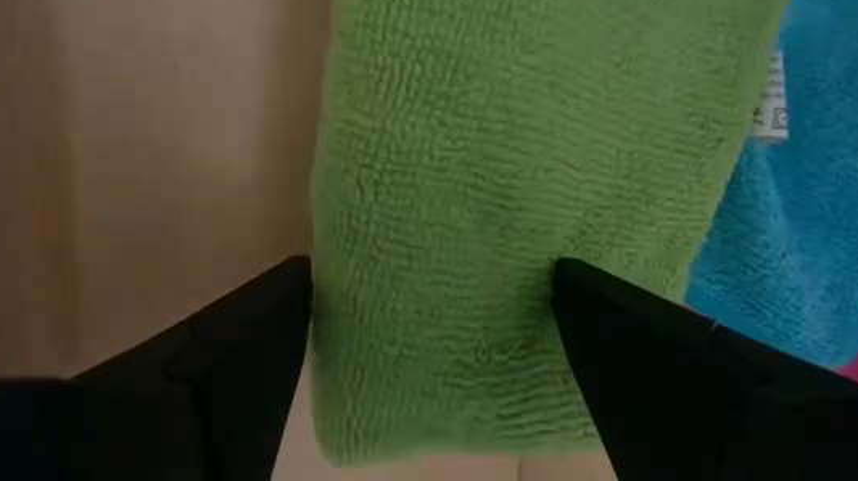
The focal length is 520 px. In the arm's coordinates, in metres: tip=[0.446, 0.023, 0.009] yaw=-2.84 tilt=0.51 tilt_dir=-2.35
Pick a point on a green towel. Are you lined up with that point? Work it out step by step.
Green towel: pixel (522, 143)
Where the gripper would land: (444, 286)
Gap right in the image ≈ 0.007 m
Gap up in the image ≈ 0.030 m
Image right, in the arm's axes = (cos(yaw), sin(yaw)) = (cos(-2.84), sin(-2.84)) = (-0.955, -0.297)
Image up, in the arm's axes = (-sin(yaw), cos(yaw)) = (0.297, -0.955)
Move = gap right * image right + gap up * image up = 0.007 * (-0.955, -0.297) + 0.030 * (0.297, -0.955) = (0.002, -0.031) m
Goal = tip + move = (0.446, 0.023) + (0.002, -0.031) = (0.448, -0.008) m
Length of the move = sqrt(0.002^2 + (-0.031)^2) = 0.031 m
Lined up (within 0.02 m)? 0.031 >= 0.02, so no
